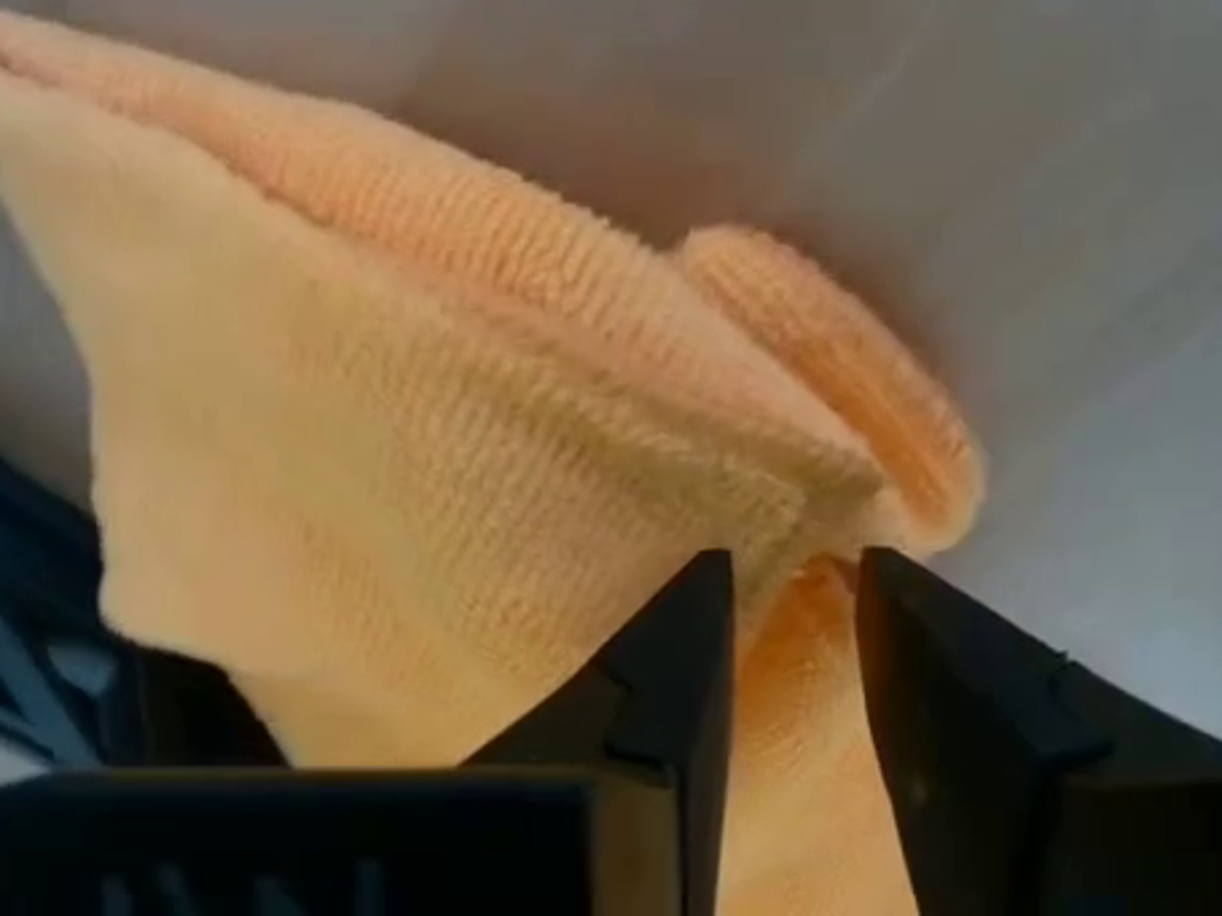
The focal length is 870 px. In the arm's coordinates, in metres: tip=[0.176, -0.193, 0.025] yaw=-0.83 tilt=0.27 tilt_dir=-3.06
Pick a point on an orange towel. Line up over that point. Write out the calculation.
Orange towel: at (449, 404)
Spot straight below the gripper: (791, 555)
Offset right in the picture ~ -0.046 m
Offset up in the picture ~ 0.018 m
Picture right, in the arm's axes = (cos(yaw), sin(yaw)) = (cos(-0.83), sin(-0.83)) = (0.675, -0.738)
Picture up, in the arm's axes = (-sin(yaw), cos(yaw)) = (0.738, 0.675)
Move = offset right * picture right + offset up * picture up = -0.046 * (0.675, -0.738) + 0.018 * (0.738, 0.675) = (-0.018, 0.046) m
New position = tip + move = (0.176, -0.193) + (-0.018, 0.046) = (0.158, -0.147) m
Distance to move = sqrt((-0.018)**2 + 0.046**2) = 0.049 m
Lined up to begin with (within 0.02 m)? 0.049 >= 0.02, so no
